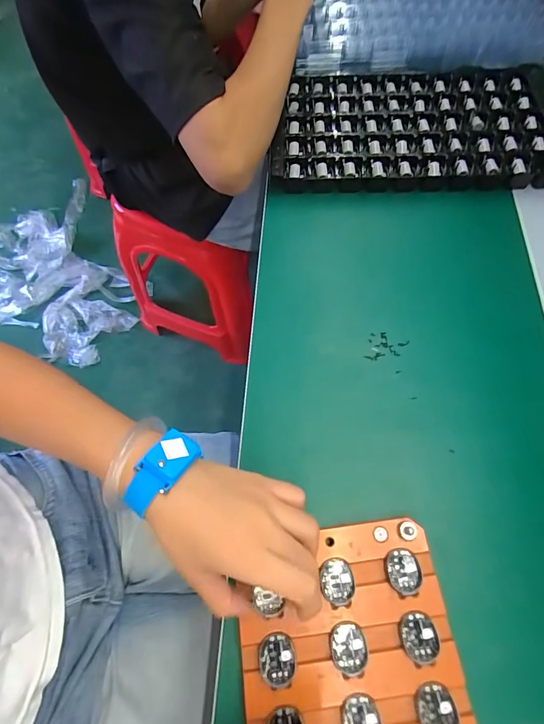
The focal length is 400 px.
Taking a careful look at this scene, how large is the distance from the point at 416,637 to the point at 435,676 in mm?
23

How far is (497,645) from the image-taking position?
312 millimetres

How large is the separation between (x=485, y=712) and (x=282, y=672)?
14.1 centimetres

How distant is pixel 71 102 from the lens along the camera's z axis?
55.6cm

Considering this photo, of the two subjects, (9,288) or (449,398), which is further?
(9,288)

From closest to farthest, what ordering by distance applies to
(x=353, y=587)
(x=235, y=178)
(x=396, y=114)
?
(x=353, y=587)
(x=235, y=178)
(x=396, y=114)

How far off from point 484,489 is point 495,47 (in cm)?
57.3

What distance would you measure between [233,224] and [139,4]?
350 millimetres

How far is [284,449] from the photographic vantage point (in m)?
0.375

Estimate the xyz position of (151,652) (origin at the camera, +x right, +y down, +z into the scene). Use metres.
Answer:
(-0.116, 0.277, 0.411)

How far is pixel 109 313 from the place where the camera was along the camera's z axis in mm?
1187

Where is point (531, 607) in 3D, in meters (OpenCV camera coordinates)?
(0.193, 0.181, 0.317)

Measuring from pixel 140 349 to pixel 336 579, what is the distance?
39.67 inches

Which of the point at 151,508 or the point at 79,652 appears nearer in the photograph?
the point at 151,508

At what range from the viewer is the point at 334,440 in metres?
0.377

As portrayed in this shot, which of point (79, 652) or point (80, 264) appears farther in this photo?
point (80, 264)

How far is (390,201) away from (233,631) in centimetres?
45.1

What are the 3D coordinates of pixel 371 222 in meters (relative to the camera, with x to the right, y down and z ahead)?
(0.116, -0.165, 0.457)

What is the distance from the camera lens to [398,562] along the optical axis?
0.318 m

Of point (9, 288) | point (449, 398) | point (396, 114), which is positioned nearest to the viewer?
point (449, 398)

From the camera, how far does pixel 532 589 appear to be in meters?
0.320

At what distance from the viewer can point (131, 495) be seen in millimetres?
275

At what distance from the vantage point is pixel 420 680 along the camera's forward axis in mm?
292
